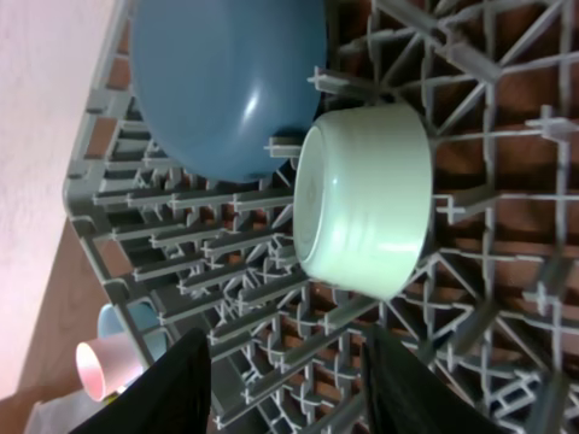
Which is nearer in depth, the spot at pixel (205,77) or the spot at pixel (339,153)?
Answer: The spot at pixel (339,153) is the nearer one.
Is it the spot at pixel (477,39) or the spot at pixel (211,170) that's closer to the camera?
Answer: Closer: the spot at pixel (477,39)
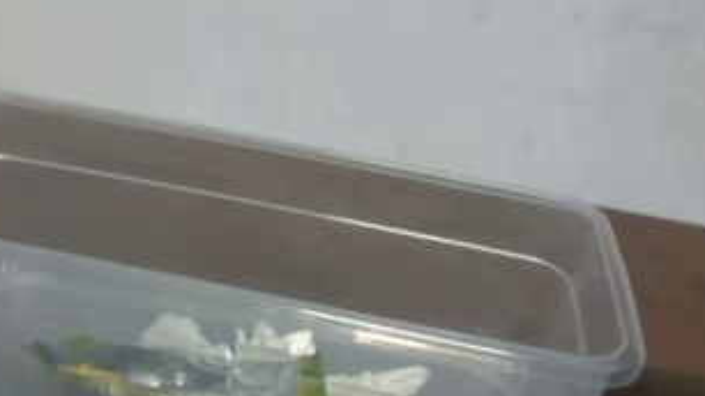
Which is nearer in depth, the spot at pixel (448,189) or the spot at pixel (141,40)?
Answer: The spot at pixel (448,189) is the nearer one.
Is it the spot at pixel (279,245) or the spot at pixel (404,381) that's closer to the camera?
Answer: Closer: the spot at pixel (404,381)
